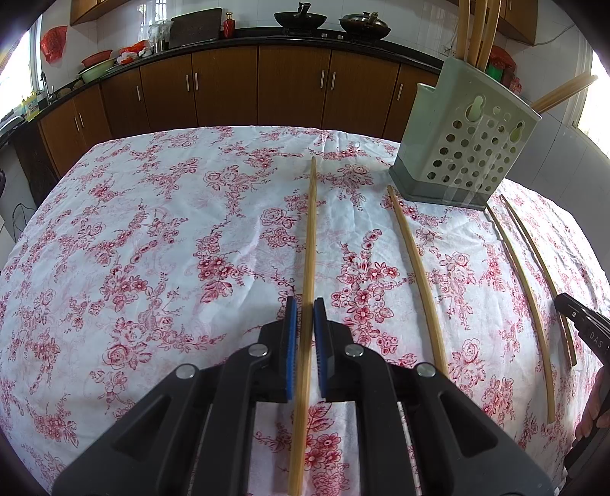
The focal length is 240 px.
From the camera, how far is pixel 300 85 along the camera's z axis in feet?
3.34

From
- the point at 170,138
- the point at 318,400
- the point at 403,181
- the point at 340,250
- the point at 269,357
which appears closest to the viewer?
the point at 269,357

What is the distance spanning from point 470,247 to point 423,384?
0.17m

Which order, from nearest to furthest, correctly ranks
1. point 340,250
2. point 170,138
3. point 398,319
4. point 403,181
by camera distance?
point 398,319, point 340,250, point 403,181, point 170,138

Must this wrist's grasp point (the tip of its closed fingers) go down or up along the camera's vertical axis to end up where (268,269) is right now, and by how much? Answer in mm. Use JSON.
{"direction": "up", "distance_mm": 22}

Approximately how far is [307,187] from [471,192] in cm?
17.5

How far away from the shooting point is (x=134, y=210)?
16.5 cm

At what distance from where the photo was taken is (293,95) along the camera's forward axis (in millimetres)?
1064

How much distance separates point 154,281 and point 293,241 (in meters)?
0.10

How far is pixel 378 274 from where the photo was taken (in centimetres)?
14.7

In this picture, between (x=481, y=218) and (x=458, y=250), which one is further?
(x=481, y=218)

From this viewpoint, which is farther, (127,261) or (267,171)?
(267,171)

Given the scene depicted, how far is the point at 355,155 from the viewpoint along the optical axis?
246mm

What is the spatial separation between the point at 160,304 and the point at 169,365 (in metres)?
0.04

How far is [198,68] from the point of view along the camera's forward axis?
2.917 ft

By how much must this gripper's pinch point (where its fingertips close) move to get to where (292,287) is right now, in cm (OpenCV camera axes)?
(-0.6, -1.2, 0.6)

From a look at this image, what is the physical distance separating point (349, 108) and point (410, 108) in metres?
0.36

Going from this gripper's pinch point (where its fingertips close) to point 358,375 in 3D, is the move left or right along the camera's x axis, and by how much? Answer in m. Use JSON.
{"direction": "right", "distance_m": 0.018}

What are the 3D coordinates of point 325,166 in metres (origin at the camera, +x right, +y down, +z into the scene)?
(0.022, -0.083, 0.224)

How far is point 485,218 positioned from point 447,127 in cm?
13.2

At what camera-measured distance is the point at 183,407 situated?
4.7 cm

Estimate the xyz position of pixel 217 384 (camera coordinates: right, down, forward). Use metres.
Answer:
(-0.028, 0.044, 0.064)

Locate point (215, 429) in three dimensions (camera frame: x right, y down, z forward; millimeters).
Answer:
(-21, 44, 42)

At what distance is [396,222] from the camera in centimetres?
18.2

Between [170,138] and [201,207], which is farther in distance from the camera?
[170,138]

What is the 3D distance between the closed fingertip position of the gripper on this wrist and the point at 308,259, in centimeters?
3.3

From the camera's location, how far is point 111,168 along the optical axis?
0.21m
